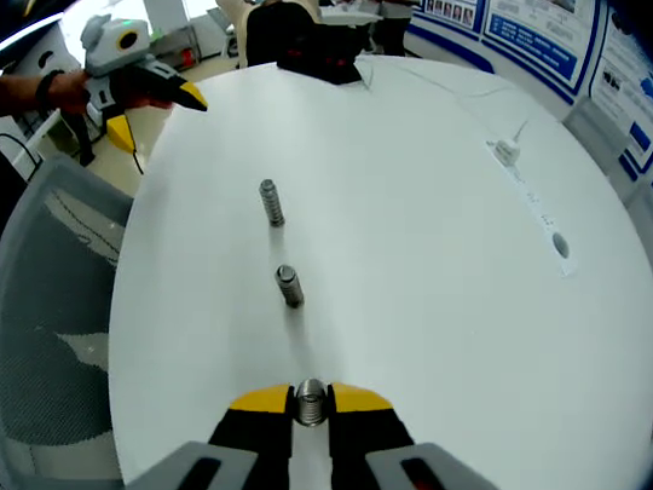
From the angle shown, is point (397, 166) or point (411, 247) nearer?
point (411, 247)

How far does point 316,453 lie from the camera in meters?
0.150

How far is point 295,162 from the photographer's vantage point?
0.317 m

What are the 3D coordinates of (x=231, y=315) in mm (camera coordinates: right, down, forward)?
(-85, 62, 211)

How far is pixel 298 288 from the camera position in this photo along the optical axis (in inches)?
7.41

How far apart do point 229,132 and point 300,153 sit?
143 millimetres

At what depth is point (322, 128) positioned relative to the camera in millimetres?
361

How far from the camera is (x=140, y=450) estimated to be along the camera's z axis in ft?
0.429

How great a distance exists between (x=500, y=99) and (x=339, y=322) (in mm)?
742

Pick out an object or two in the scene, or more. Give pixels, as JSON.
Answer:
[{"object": "thin grey wire spring", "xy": [310, 399]}]

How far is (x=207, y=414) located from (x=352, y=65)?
0.607 metres

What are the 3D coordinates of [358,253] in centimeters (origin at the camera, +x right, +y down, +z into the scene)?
(3.1, 0.8, 24.4)

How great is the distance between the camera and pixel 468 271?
23.3cm

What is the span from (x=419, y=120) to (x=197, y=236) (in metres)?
0.387

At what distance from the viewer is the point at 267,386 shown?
17.9cm

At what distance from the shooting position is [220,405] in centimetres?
16.7

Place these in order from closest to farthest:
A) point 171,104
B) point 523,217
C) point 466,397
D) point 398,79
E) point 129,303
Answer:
point 466,397, point 129,303, point 171,104, point 523,217, point 398,79

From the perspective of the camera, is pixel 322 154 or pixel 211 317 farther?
pixel 322 154
